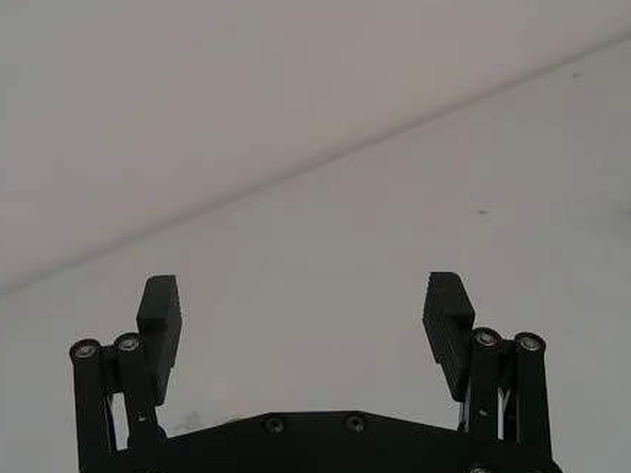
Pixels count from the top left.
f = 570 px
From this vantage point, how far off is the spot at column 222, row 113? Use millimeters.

In this image, the depth of the spot at column 222, row 113 is roughly 455 mm.

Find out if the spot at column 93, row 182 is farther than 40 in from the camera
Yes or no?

No

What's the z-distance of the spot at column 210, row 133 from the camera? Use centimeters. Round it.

From the lens, the spot at column 210, row 133 is about 46 cm away.

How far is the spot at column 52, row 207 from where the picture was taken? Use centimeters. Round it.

The range from the camera to the spot at column 52, row 207 is 41 cm.

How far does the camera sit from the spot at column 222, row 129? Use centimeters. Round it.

The range from the camera to the spot at column 222, row 129 is 46 cm.

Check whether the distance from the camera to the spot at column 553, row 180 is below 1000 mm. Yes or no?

Yes

